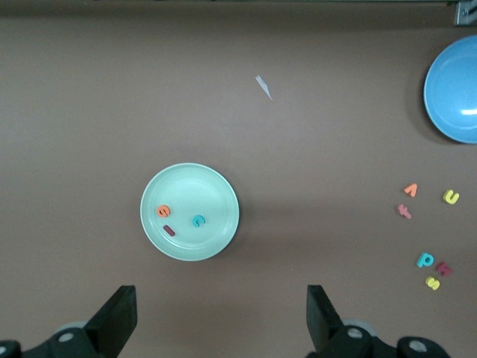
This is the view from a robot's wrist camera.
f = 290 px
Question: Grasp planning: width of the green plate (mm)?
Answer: 197mm.

